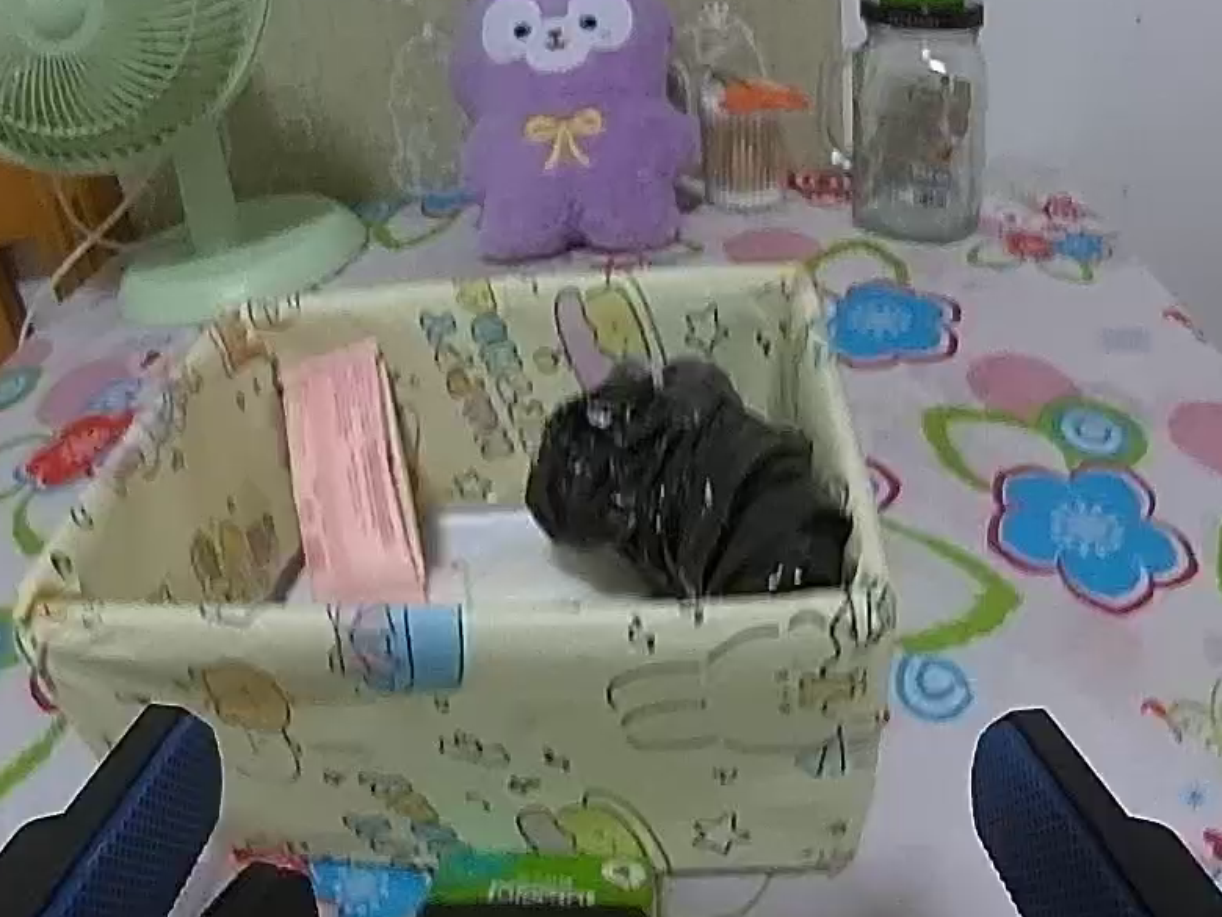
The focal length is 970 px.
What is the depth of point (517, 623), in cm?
18.0
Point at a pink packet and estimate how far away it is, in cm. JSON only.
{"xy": [345, 431], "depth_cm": 30.7}
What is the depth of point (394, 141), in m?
0.68
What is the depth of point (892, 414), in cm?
39.7
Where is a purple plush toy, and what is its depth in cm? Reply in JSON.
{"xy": [580, 141], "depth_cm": 53.3}
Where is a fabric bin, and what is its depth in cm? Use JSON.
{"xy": [701, 735], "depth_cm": 19.4}
